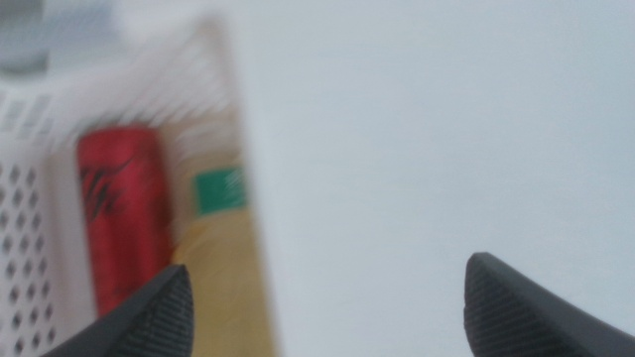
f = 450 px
- Forward distance along the tool axis, fingertips to the red can seen at <120, 158>? (in cm) No need to be exact. Answer in JSON.
- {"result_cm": 17}
- How far does the red can seen at <120, 158> sit to either side of the jaws? (in cm) No need to be exact. Answer in JSON. Count right as positive.
- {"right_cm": -13}
